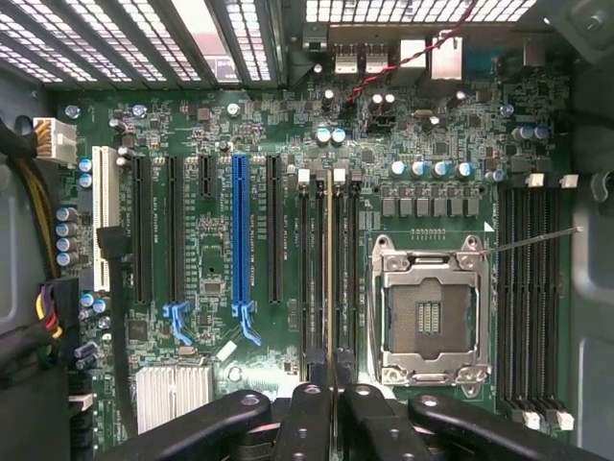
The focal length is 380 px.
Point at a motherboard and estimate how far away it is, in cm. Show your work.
Position in the image: (299, 221)
Endpoints: (63, 265), (568, 247)
Size in the image = sqrt((568 - 63)^2 + (265 - 247)^2) = 505 px
Actual size: about 31.8 cm
Distance from the camera = focal length * actual size / size in the image = 380 * 31.8 / 505 = 23.9 cm
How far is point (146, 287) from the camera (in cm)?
22.9
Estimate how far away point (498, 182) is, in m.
0.23
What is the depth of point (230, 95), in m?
0.23
